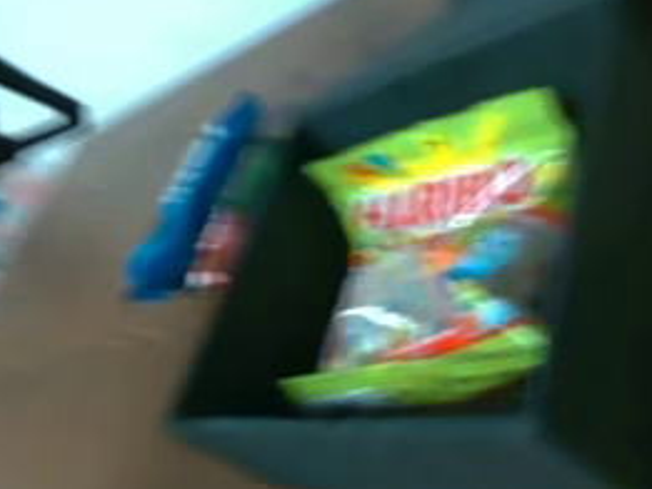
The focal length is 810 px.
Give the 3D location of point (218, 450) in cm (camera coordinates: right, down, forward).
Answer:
(-4.7, 9.0, 36.0)

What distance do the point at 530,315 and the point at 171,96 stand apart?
26.03 inches

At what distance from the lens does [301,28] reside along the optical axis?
0.726m

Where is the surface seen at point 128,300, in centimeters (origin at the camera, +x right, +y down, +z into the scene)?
(-16.1, 4.5, 66.8)

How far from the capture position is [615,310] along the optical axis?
0.261 m

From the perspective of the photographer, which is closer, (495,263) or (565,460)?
(565,460)

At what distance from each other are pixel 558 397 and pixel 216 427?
0.150 meters

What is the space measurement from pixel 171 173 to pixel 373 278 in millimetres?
414

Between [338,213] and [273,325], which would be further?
[338,213]

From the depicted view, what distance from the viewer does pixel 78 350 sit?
687 mm

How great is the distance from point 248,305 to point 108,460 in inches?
8.27

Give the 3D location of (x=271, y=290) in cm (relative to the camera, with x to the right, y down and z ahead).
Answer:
(-2.7, 2.3, 41.4)

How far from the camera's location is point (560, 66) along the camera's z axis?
343 mm

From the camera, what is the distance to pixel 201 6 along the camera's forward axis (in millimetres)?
859

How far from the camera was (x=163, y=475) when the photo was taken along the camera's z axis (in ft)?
1.604

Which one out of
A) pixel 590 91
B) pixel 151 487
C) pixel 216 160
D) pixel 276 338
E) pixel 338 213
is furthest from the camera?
pixel 216 160

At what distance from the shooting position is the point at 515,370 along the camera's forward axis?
1.049 feet

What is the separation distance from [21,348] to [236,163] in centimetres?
32.8

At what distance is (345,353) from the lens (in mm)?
385

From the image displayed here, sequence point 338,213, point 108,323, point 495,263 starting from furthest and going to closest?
point 108,323 → point 338,213 → point 495,263

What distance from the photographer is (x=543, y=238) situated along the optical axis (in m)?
0.337

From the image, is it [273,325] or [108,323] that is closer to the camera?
[273,325]

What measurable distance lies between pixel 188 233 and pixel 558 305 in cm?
39.2
